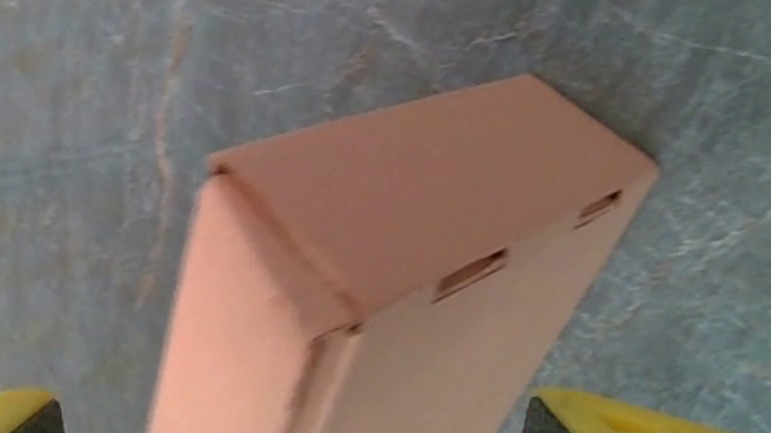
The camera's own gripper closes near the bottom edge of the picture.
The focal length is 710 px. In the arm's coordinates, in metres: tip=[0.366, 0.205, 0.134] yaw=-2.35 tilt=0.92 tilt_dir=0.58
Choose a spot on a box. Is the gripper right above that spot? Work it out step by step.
Box: at (387, 269)
Spot straight below the gripper: (685, 221)
Offset right in the picture ≈ -0.009 m
Offset up in the picture ≈ 0.011 m (as if seen from straight overhead; perspective puts the point's pixel below the landing spot)
Picture right, in the arm's axes = (cos(yaw), sin(yaw)) = (cos(-2.35), sin(-2.35)) = (-0.703, -0.711)
Picture up, in the arm's axes = (-sin(yaw), cos(yaw)) = (0.711, -0.703)
Move = offset right × picture right + offset up × picture up = -0.009 × (-0.703, -0.711) + 0.011 × (0.711, -0.703) = (0.014, -0.001) m
New position = tip + move = (0.366, 0.205) + (0.014, -0.001) = (0.380, 0.204) m
Length of the move = √(0.014² + (-0.001)²) = 0.014 m
Lined up (within 0.02 m)? 0.014 < 0.02, so yes
